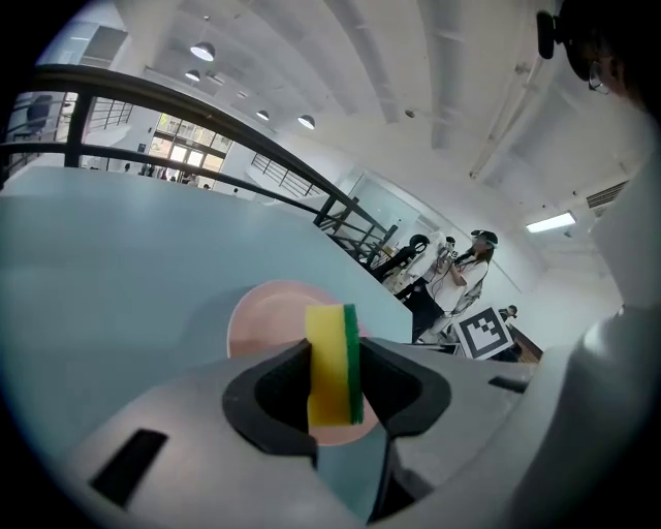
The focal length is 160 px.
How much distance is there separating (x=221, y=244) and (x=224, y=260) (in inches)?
2.25

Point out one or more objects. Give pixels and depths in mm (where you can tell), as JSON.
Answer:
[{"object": "plate", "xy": [263, 316]}, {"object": "scrubber", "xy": [333, 362], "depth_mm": 94}]

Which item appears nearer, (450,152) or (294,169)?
(294,169)

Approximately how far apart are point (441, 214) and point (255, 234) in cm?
415.6

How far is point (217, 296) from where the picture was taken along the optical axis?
20.2 cm

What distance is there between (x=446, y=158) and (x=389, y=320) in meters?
4.694

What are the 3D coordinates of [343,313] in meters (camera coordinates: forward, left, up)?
(0.100, -0.008, -0.034)

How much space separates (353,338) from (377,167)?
475.5 cm

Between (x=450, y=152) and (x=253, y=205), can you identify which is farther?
(x=450, y=152)

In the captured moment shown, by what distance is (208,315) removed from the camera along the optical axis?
0.170 m

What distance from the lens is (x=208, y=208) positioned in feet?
1.201

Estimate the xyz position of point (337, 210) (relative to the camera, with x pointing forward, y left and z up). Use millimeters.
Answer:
(4051, -160, 1388)

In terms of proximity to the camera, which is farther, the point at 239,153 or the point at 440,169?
the point at 239,153

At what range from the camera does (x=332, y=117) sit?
416.8cm

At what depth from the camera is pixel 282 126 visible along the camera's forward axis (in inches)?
198.38

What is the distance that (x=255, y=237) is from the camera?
41.3 centimetres

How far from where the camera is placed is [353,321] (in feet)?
0.327

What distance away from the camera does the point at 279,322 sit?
228mm
